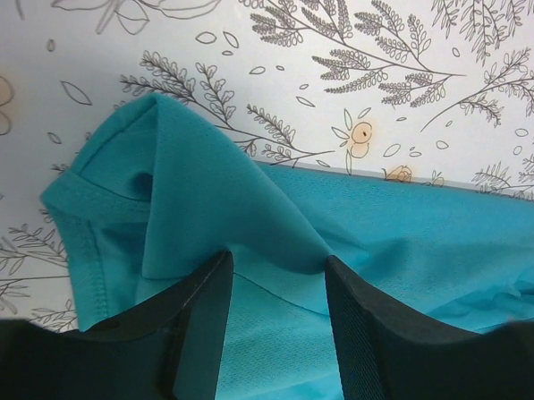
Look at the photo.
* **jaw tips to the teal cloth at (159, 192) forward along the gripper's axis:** 6 millimetres.
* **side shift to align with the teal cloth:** Left 42 millimetres.
